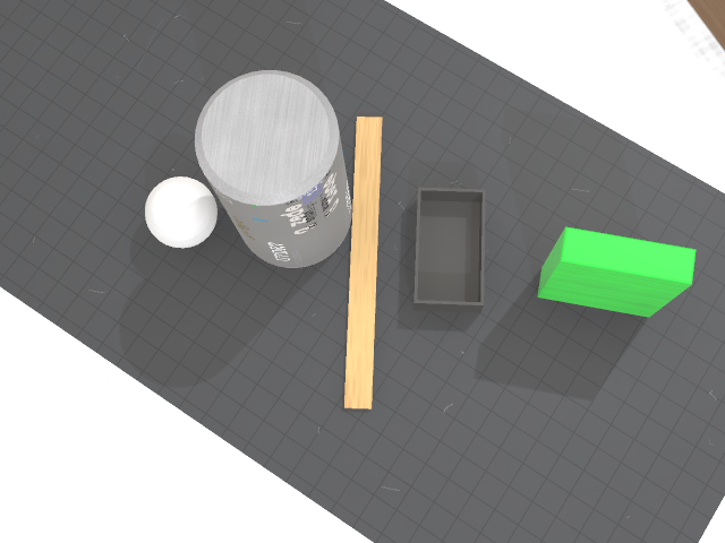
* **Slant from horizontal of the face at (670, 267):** 0°
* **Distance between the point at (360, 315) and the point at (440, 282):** 1.9 inches
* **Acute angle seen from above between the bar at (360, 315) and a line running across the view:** 88°
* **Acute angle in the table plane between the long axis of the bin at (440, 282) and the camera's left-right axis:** 87°
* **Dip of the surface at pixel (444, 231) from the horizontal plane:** 0°
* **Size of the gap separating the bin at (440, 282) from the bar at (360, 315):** 0.8 inches
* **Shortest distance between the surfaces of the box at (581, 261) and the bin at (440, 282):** 1.2 inches
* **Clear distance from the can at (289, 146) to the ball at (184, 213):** 0.3 inches
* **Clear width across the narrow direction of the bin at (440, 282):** 1.3 inches
